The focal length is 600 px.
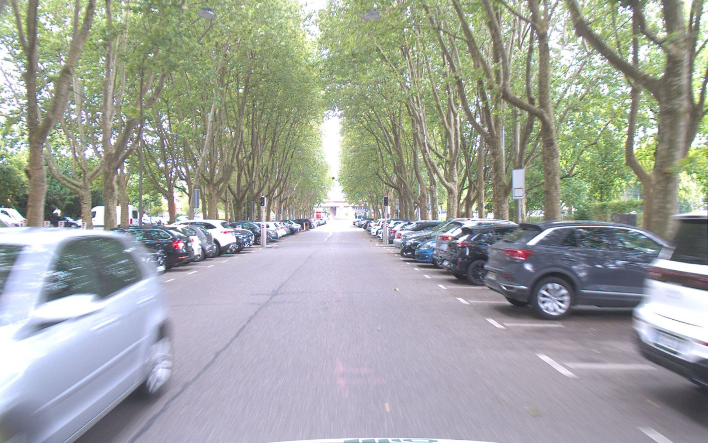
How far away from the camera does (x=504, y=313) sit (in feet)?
32.0

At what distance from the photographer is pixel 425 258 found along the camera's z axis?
64.4 ft

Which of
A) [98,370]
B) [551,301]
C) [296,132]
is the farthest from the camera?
[296,132]

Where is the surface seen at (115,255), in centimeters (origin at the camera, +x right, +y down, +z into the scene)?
(-197, 29, 481)

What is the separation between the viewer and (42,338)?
323cm

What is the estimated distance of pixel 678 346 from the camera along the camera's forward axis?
4754 millimetres

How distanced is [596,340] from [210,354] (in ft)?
16.0

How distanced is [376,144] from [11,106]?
47976 mm

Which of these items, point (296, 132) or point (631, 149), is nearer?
point (631, 149)

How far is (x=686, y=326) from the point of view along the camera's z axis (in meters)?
4.67

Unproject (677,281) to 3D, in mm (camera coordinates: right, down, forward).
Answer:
(2656, 506, 4981)

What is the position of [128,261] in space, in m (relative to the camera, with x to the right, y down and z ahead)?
(-1.88, 0.34, 4.84)

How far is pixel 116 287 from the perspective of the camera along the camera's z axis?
155 inches

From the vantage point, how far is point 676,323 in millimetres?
4829

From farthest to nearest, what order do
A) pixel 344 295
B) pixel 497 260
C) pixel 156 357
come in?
pixel 344 295
pixel 497 260
pixel 156 357

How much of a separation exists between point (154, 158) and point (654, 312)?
66297 millimetres

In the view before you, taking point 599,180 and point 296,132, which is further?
point 296,132

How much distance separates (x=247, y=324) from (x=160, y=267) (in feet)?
11.1

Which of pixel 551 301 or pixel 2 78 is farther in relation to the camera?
pixel 2 78

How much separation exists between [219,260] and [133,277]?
20.2 m

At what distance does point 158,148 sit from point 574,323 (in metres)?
64.7

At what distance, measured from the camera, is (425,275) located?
1661 cm

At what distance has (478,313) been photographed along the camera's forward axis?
9.80 meters
